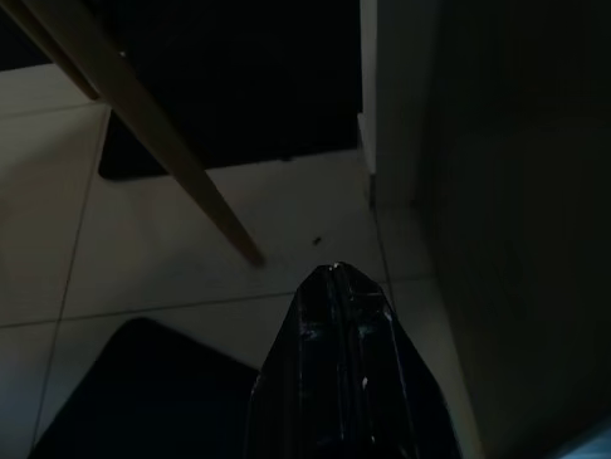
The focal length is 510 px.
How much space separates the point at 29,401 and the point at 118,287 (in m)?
0.231

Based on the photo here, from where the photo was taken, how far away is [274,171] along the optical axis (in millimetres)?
1036

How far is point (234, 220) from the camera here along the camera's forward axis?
2.722 ft

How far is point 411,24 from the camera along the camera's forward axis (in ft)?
2.136

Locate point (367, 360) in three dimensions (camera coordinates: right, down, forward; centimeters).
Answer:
(0.9, 1.9, 7.6)

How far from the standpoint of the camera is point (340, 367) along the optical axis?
7.6 cm

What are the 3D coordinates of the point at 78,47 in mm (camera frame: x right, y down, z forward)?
(-236, -190, 524)

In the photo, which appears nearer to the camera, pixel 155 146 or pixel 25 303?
pixel 155 146

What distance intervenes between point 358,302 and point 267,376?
0.021 meters

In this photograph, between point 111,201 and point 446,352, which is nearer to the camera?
point 446,352

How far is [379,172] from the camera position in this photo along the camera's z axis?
2.865ft

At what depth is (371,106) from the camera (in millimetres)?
791

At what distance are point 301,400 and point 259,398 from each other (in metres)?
0.017

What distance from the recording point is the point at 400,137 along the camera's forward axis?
31.88 inches

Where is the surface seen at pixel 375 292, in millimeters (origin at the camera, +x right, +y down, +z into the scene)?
(12, 11, 90)

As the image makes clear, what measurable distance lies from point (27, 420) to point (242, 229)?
0.467 metres

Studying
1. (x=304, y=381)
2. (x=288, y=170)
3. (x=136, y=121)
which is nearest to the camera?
(x=304, y=381)

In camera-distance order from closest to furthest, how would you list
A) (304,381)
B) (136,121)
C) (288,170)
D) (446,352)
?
(304,381)
(136,121)
(446,352)
(288,170)

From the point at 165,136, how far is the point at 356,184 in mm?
441

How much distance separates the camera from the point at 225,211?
807 millimetres

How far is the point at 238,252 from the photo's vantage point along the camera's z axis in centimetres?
94.5

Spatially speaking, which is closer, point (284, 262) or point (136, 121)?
point (136, 121)

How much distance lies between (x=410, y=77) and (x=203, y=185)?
1.101ft
